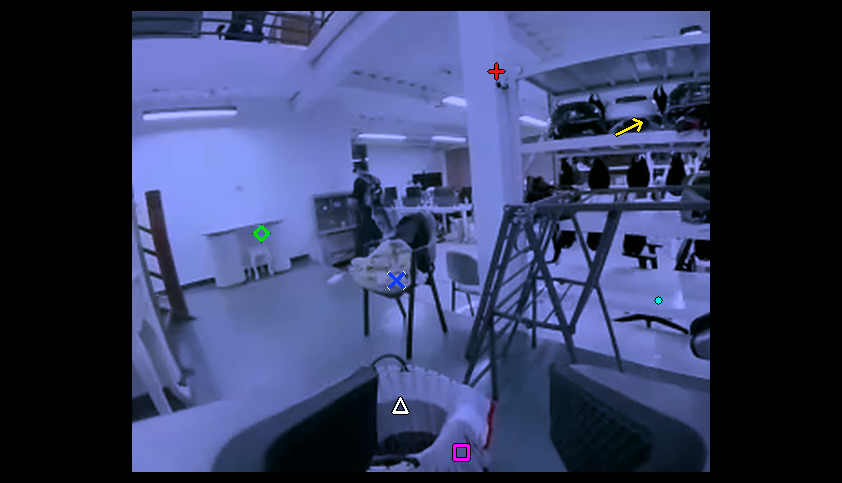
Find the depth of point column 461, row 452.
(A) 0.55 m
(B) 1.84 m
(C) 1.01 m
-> (A)
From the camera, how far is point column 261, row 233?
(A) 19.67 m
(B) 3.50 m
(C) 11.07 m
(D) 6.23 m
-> (B)
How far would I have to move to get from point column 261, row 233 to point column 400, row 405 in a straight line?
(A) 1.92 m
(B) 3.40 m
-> (B)
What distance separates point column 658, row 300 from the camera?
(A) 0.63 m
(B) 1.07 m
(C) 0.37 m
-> (B)
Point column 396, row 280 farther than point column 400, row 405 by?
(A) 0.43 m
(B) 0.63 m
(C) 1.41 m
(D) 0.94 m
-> (B)
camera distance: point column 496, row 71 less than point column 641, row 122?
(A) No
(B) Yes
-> (A)
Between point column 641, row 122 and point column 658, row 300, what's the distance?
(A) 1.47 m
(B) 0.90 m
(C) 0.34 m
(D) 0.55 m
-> (B)
